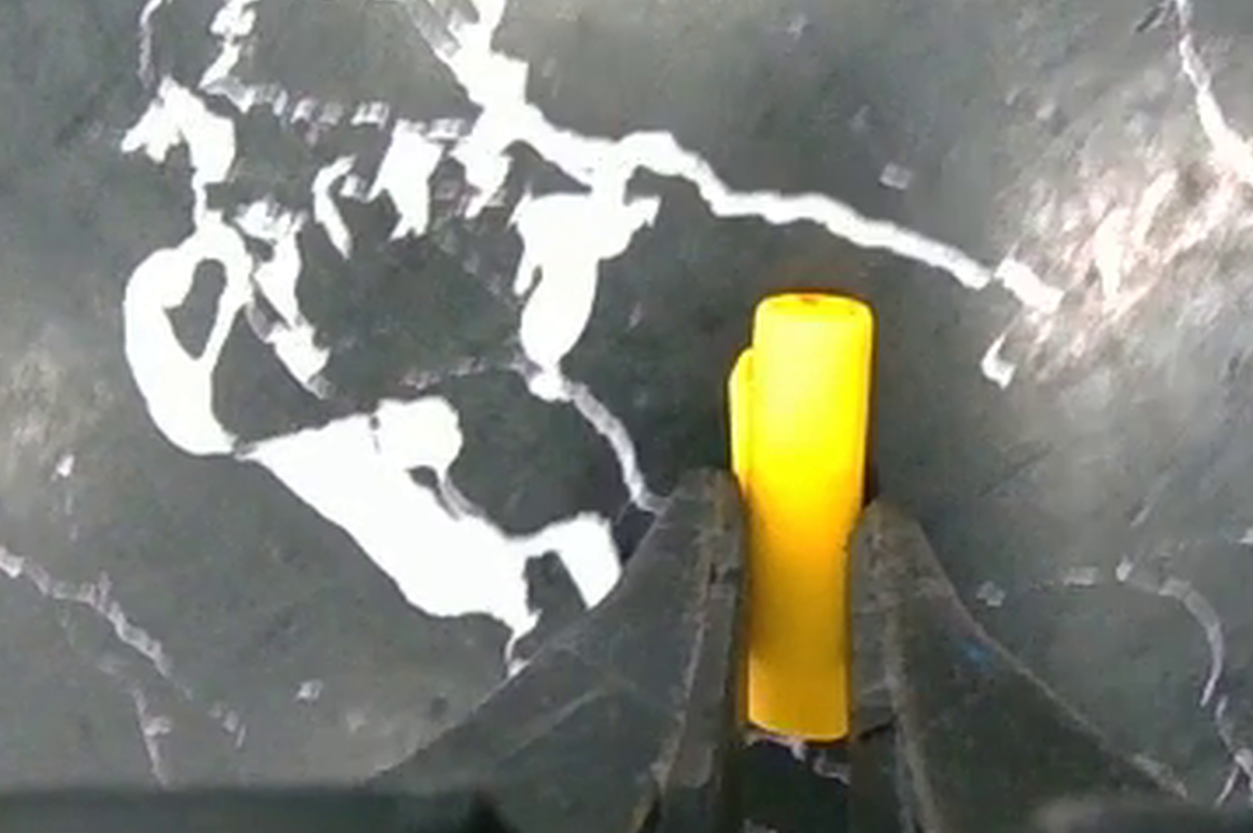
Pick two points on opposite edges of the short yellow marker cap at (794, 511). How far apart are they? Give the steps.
Actual span ≈ 4.3 cm
Edges: (782, 739), (806, 292)
Span in pixels = √((806 − 782)² + (739 − 292)²) = 448 px
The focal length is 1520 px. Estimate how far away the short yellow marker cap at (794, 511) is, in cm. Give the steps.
Distance = focal length × actual span / span in pixels = 1520 × 4.3 / 448 = 14.6 cm
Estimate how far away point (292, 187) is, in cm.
14.5
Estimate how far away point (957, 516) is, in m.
0.15
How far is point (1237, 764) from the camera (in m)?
0.16
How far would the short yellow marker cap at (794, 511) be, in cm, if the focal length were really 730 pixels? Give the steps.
Distance = focal length × actual span / span in pixels = 730 × 4.3 / 448 = 7.0 cm
